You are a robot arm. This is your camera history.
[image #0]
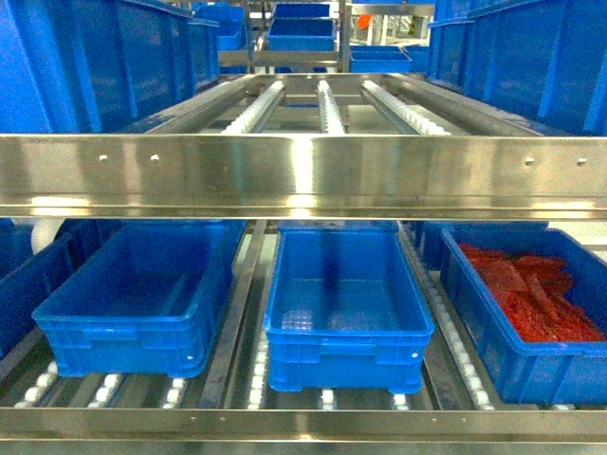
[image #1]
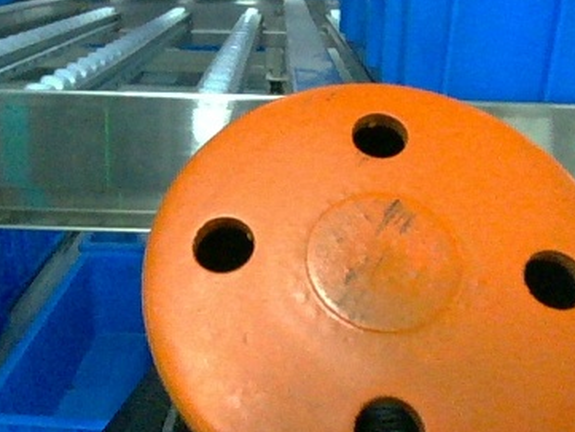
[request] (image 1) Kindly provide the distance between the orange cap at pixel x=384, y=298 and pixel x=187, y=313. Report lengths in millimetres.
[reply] Approximately 20 mm.
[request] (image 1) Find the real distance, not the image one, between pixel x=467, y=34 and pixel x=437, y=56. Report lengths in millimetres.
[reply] Around 22 mm.
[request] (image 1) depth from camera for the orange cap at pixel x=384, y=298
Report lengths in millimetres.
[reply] About 64 mm.
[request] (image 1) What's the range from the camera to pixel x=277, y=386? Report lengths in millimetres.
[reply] Pixel x=277, y=386 sits about 64 mm away.
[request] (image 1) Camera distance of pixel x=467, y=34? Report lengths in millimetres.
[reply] The camera is 402 mm from pixel x=467, y=34.
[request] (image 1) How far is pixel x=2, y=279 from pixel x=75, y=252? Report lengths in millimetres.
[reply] They're about 223 mm apart.
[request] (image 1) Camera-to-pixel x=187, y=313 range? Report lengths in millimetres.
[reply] About 66 mm.
